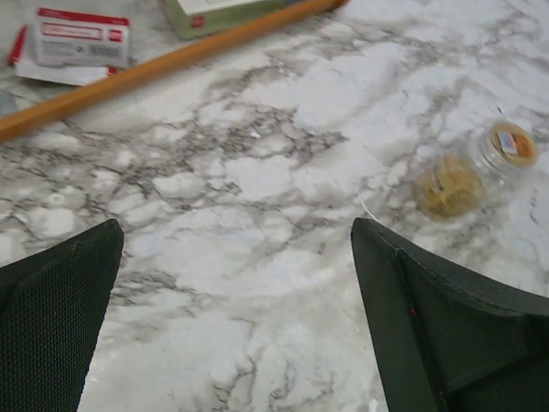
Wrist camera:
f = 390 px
Operator: Let me know the length of the jar seen at (463, 178). Tell me briefly.
Robot: I'd put the jar seen at (463, 178) at 10 cm.
Operator: With the gripper opened to 3 cm, will the jar seen at (463, 178) fit between the fingers?
Robot: nope
Operator: Where along the depth axis is the jar seen at (463, 178), counting from the camera? Tell me briefly.
Robot: Approximately 30 cm.
